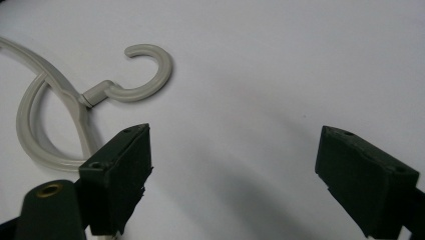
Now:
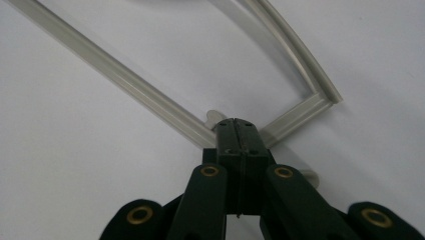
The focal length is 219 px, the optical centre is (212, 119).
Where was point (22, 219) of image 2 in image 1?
out of view
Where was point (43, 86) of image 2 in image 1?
hidden
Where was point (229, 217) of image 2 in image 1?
out of view
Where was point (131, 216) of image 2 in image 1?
on the gripper
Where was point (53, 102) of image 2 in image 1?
hidden
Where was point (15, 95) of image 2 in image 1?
[14, 201]
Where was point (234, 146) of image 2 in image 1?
on the gripper
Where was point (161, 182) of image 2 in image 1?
out of view
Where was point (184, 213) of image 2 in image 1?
on the gripper
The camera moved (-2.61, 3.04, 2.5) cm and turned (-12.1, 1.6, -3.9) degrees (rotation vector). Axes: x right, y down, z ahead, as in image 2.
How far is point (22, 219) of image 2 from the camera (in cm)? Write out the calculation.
In image 1: out of view, so can't triangulate
Estimated depth ≈ 11.2 cm
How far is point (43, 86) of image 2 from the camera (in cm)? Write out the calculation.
In image 1: hidden, so can't triangulate
Estimated depth ≈ 13.3 cm
